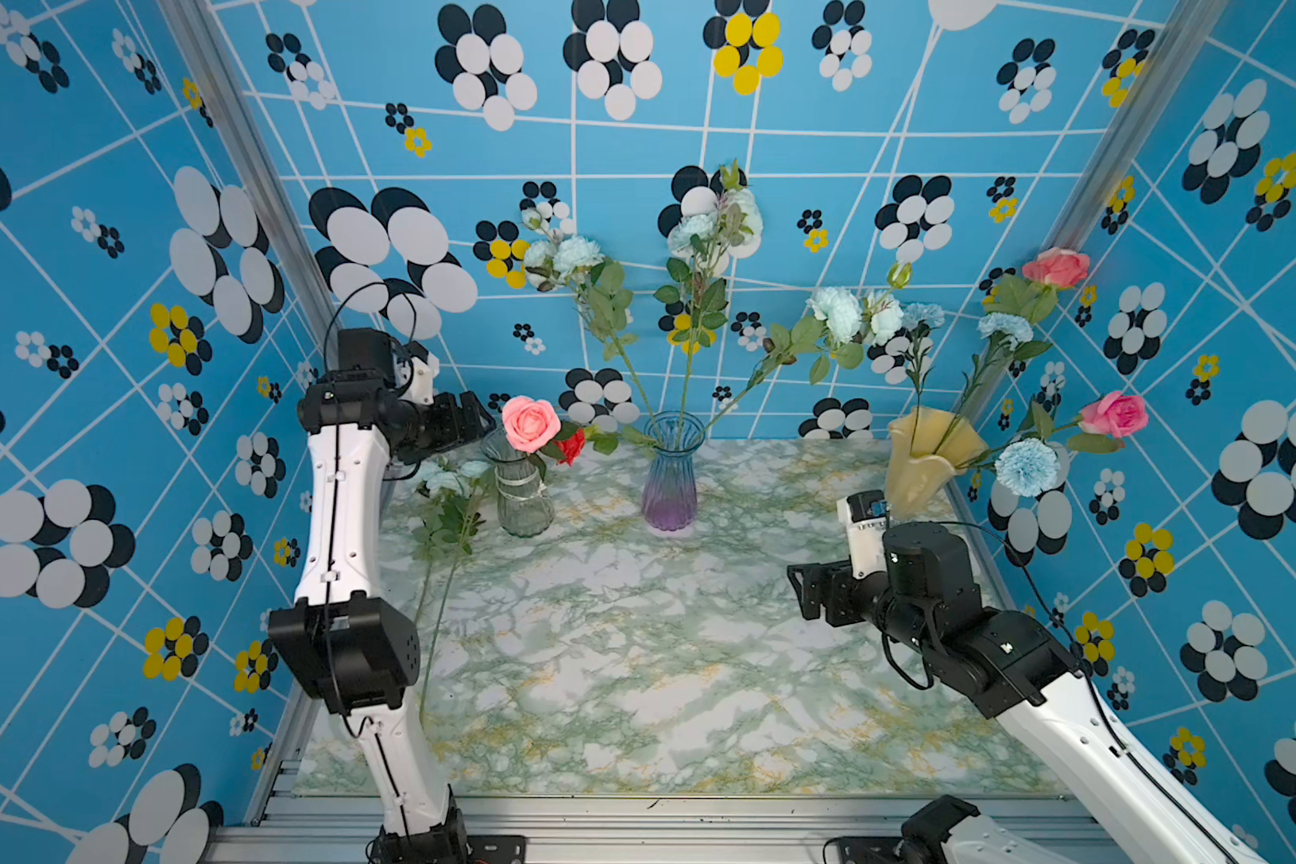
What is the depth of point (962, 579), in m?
0.521
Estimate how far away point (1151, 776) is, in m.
0.425
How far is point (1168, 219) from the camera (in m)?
0.745
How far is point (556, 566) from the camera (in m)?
1.053
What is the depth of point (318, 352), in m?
1.027
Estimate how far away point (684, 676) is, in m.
0.920
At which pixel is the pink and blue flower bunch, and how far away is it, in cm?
(1025, 447), 74.3 cm
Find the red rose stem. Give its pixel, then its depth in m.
(609, 442), 0.884 m
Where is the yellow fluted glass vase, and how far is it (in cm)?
(925, 447), 100.1 cm
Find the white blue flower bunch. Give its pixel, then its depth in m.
(838, 324), 0.752 m
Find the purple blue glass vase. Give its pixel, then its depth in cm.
(671, 488), 107.7 cm
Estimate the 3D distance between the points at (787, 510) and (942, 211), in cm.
54.7
